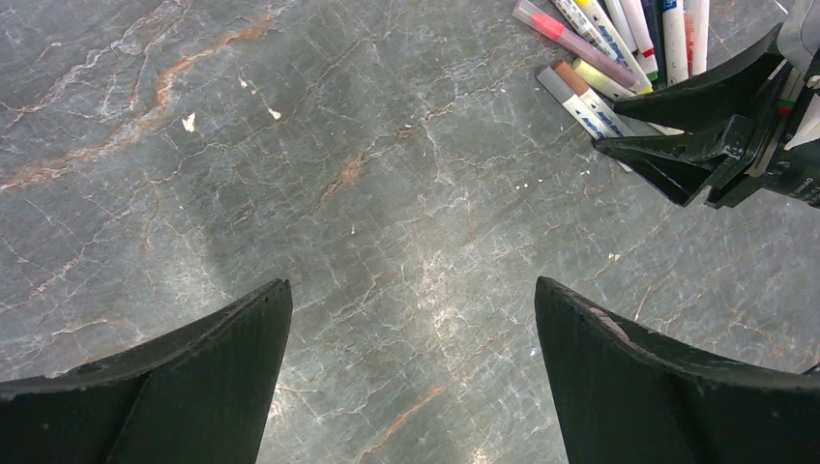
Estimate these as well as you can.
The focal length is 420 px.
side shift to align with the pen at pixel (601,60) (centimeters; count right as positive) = 14.5
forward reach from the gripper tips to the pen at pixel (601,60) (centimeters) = 22.1
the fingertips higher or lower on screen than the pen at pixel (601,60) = lower
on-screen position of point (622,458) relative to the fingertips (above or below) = below
